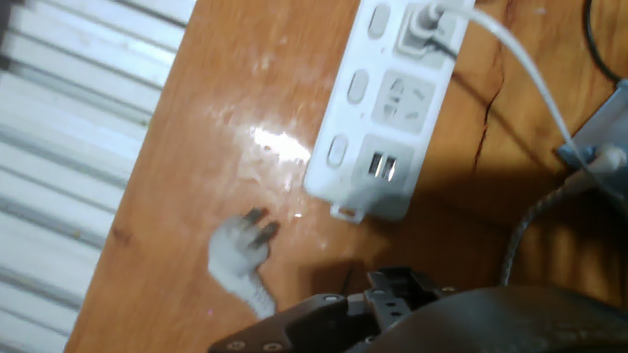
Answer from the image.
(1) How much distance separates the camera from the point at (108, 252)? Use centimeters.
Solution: 31.5
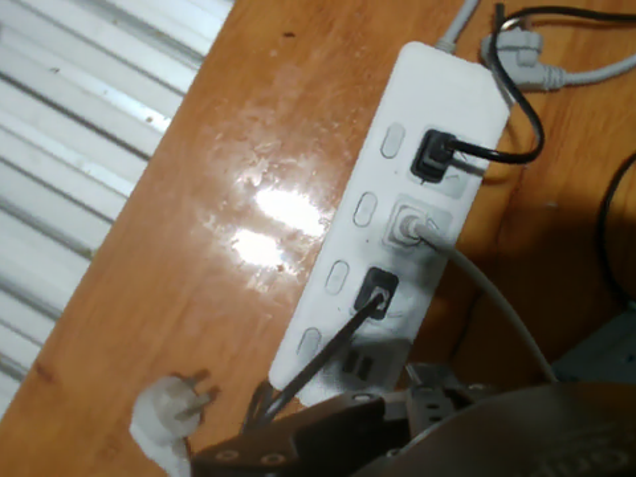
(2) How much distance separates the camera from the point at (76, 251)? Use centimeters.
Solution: 37.9
